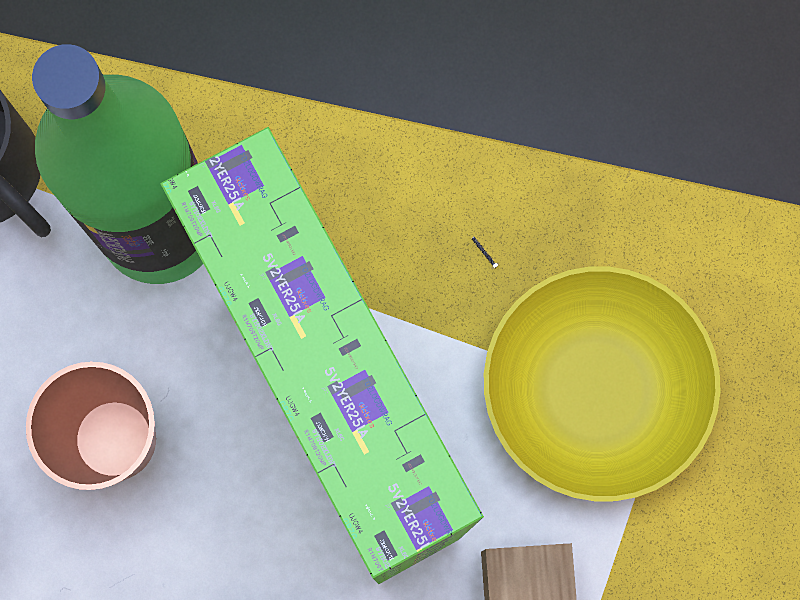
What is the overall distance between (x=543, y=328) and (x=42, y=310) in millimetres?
309

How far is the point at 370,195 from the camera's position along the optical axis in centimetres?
105.0

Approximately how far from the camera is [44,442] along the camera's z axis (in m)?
0.956

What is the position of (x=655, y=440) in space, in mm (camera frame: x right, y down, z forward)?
(155, 85, 1013)

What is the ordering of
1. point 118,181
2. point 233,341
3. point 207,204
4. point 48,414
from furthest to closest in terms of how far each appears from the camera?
point 233,341, point 48,414, point 118,181, point 207,204

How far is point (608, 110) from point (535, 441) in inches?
42.35

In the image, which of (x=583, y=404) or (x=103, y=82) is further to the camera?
(x=583, y=404)

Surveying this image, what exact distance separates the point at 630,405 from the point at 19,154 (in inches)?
15.64

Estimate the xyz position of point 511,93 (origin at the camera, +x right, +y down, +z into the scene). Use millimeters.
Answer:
(135, -250, 2028)

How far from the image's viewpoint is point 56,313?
1.036 meters

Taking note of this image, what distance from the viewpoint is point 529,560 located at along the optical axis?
95.7 cm

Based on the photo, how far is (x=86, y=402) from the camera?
1.004 m

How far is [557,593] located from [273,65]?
119.5 cm

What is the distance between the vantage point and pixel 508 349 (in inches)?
39.84

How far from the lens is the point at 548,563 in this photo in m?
0.957

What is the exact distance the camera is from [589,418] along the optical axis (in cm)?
102.1

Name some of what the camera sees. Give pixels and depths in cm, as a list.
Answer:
- cup (91, 426): 102.0 cm
- box (323, 355): 73.8 cm

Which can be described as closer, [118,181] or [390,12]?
[118,181]
